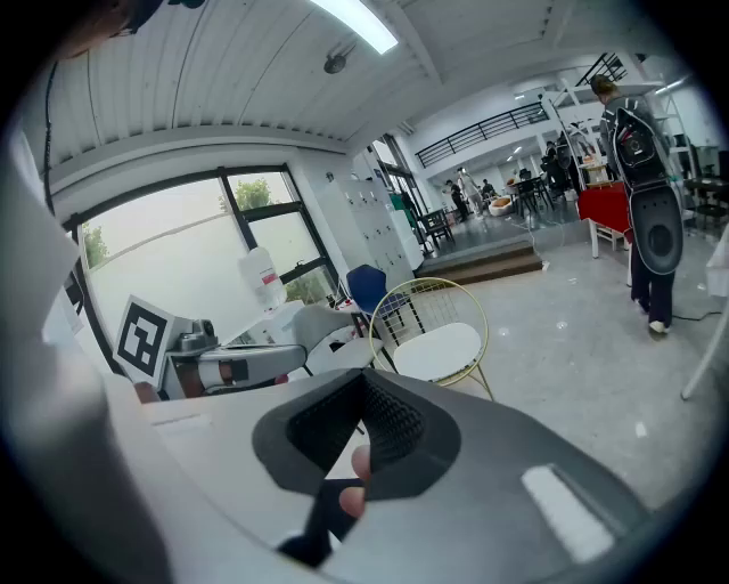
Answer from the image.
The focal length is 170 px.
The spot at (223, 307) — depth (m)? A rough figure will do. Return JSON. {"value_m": 1.4}
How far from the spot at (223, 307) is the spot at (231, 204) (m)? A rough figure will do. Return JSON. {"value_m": 1.1}
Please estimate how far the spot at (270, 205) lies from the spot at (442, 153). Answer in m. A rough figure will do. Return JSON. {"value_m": 5.3}
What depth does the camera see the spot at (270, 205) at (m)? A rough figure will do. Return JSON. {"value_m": 1.8}
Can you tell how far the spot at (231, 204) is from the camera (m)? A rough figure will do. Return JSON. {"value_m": 1.5}
